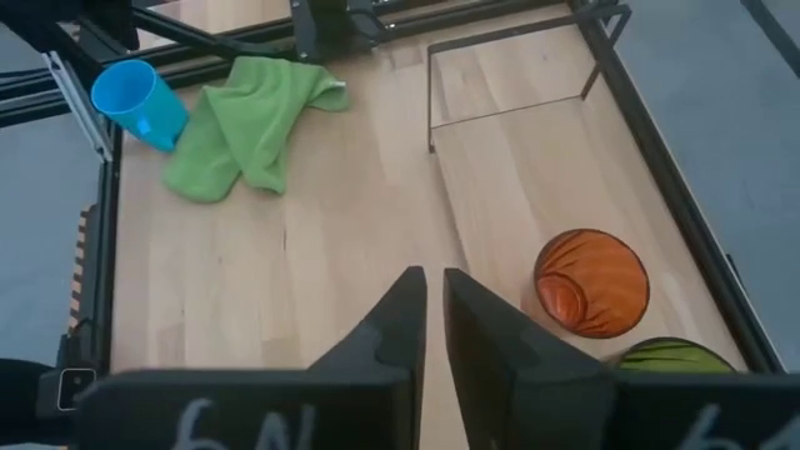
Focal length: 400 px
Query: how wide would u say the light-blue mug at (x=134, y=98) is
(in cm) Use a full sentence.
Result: The width of the light-blue mug at (x=134, y=98) is 8.1 centimeters.
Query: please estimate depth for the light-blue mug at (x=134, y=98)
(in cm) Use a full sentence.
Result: In camera coordinates, the light-blue mug at (x=134, y=98) has a depth of 55.6 centimeters.
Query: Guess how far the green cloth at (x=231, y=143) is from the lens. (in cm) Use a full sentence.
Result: The range from the camera to the green cloth at (x=231, y=143) is 55.8 centimeters.
